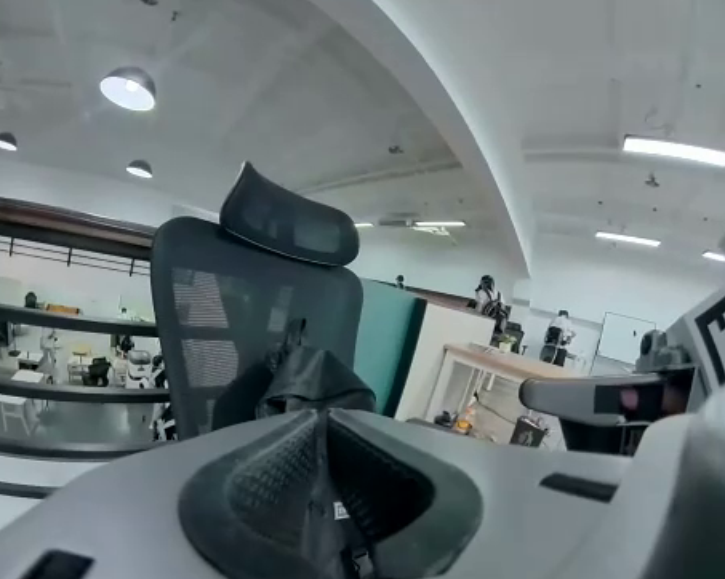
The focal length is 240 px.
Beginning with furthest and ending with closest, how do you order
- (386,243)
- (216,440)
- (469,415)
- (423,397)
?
(386,243)
(423,397)
(469,415)
(216,440)

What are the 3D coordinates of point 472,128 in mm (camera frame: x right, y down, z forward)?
(789, -1091, 1462)

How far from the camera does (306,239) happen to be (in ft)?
1.71

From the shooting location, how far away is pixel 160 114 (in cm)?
250.9

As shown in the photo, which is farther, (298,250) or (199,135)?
(199,135)

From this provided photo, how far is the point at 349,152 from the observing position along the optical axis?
13.329ft

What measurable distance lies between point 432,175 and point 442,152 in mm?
561

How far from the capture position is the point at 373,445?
7.5 centimetres

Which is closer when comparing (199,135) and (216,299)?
(216,299)

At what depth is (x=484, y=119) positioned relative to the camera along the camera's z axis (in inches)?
64.89

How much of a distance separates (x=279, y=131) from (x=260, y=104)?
2.171 ft

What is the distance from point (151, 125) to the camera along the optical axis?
2619 millimetres

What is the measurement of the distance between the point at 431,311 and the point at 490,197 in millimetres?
1810

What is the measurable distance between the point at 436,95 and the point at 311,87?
2.37 metres

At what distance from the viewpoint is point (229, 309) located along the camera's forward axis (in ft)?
1.17

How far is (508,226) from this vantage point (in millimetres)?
2890

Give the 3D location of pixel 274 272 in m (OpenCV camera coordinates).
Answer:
(-0.170, -0.034, 0.447)

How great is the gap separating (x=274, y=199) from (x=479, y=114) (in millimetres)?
1918

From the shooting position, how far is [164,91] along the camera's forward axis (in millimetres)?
2139

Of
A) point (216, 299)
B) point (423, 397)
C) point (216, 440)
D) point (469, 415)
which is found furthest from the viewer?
point (423, 397)

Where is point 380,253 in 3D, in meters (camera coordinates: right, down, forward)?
(0.470, -0.946, 6.364)

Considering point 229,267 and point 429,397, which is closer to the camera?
point 229,267

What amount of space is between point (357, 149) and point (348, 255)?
4091 mm
